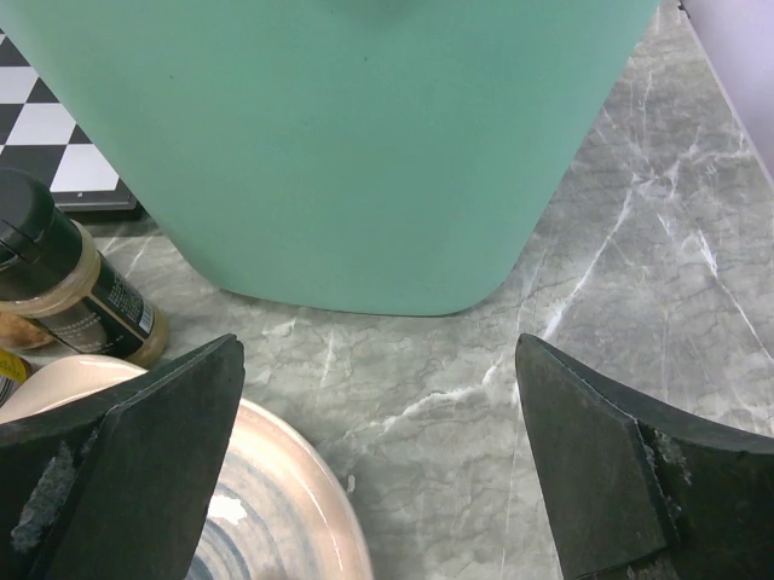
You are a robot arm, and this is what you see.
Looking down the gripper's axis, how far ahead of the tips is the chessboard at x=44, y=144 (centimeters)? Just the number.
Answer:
15.9
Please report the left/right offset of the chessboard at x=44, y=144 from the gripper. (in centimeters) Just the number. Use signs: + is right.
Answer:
-20.3
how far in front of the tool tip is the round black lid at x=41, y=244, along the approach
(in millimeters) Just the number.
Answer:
24
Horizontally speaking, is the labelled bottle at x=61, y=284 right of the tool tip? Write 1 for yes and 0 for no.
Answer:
0
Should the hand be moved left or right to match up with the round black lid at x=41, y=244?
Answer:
left
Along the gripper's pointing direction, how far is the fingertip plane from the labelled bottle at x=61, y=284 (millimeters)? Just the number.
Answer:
24
